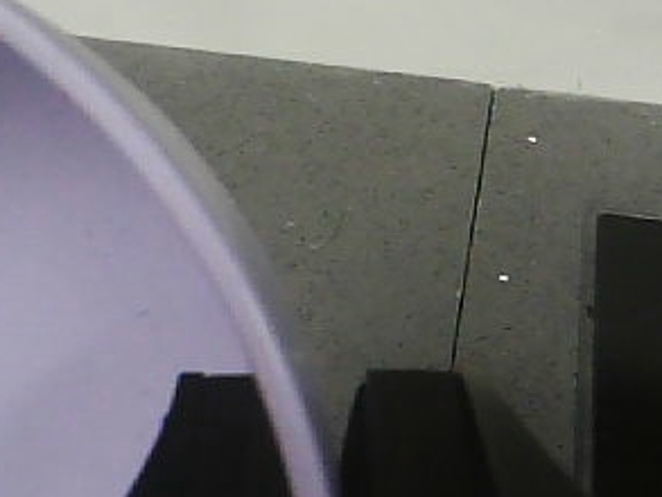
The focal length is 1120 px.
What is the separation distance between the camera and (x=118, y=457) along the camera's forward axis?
0.156 metres

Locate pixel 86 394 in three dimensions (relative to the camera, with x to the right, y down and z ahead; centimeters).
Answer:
(-3.3, 2.0, 15.6)

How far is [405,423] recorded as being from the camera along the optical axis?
105 millimetres

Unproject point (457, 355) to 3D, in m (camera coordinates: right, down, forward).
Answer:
(0.057, 0.048, 0.504)

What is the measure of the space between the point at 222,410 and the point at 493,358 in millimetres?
407

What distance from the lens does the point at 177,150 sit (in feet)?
0.329

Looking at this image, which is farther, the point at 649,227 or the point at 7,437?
the point at 649,227

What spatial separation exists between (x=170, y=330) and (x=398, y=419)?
49 mm

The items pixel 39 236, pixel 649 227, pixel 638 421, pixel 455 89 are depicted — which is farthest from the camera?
pixel 455 89

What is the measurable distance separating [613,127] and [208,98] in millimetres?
232

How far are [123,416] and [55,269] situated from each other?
0.022 metres

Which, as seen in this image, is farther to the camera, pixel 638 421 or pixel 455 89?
pixel 455 89

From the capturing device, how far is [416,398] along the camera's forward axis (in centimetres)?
10.9

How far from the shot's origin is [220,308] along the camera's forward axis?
0.465 feet

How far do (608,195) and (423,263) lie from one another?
11.2 centimetres

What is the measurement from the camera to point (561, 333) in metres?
0.514

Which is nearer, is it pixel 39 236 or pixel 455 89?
pixel 39 236

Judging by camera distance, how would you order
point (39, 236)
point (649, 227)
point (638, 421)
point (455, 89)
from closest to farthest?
point (39, 236)
point (638, 421)
point (649, 227)
point (455, 89)

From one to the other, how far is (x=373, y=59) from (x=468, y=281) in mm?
181

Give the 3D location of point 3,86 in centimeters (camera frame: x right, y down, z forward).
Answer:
(-4.0, -2.0, 13.5)

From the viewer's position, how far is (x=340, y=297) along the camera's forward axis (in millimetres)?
529

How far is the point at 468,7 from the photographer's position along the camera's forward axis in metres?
0.622

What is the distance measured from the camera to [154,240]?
0.143 m
